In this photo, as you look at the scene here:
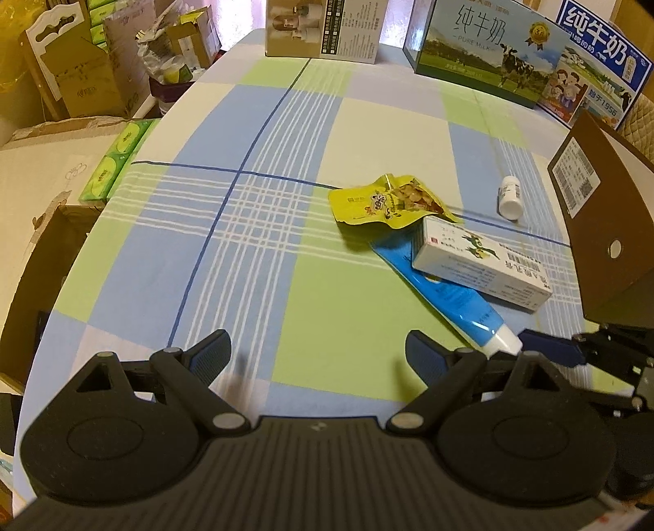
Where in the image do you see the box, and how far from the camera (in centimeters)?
(478, 262), 19.8 centimeters

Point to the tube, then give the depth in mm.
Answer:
(442,294), 210 mm

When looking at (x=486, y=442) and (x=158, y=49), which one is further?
(x=158, y=49)

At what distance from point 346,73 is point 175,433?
481mm

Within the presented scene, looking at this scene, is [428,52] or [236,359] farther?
[428,52]

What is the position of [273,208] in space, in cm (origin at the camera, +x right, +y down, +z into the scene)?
(-3.8, -4.4, 25.3)

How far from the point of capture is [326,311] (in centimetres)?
21.0

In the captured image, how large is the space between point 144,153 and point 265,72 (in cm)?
22.2

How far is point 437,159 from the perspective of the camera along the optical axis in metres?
0.311

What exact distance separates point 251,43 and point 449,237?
0.496 metres

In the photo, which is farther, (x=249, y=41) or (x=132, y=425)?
(x=249, y=41)

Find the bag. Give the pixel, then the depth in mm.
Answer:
(388, 200), 241 mm

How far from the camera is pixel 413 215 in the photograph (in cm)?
22.6

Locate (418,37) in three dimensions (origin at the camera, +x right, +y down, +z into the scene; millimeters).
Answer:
(169, -378, 396)

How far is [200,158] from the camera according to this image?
27.9 cm

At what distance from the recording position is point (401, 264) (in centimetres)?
22.7

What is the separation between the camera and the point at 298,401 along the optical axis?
0.572ft

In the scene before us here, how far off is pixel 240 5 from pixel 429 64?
3.904ft

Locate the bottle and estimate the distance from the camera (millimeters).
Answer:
[510, 196], 260 millimeters

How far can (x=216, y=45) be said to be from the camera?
827 mm

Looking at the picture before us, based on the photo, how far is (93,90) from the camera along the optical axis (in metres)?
0.680
